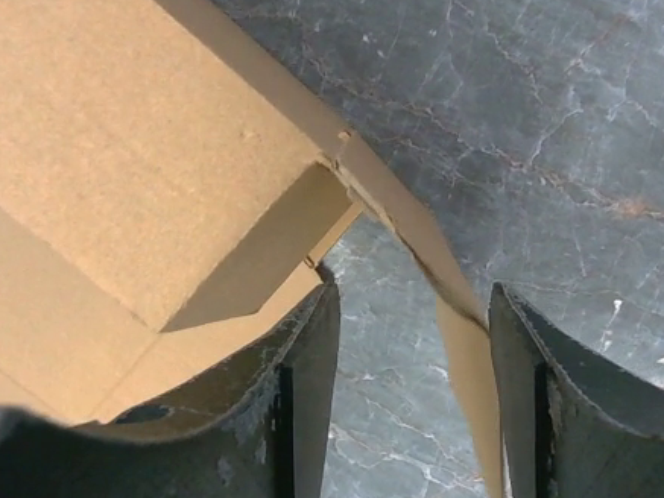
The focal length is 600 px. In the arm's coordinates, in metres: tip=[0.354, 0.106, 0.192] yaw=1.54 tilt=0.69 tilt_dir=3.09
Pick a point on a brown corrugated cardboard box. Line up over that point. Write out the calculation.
Brown corrugated cardboard box: at (148, 189)
Where the gripper would land: (407, 194)
Error right in the image ≈ -0.063 m
Error up in the image ≈ 0.028 m
Image right, in the arm's axes = (cos(yaw), sin(yaw)) = (cos(1.54), sin(1.54)) = (0.031, 1.000)
Image up, in the arm's axes = (-sin(yaw), cos(yaw)) = (-1.000, 0.031)
Move = error right × image right + error up × image up = -0.063 × (0.031, 1.000) + 0.028 × (-1.000, 0.031) = (-0.030, -0.062) m
Goal = tip + move = (0.354, 0.106) + (-0.030, -0.062) = (0.324, 0.044) m
Distance to move = √((-0.030)² + (-0.062)²) = 0.069 m
Lined up already (within 0.02 m)? 0.069 ≥ 0.02, so no
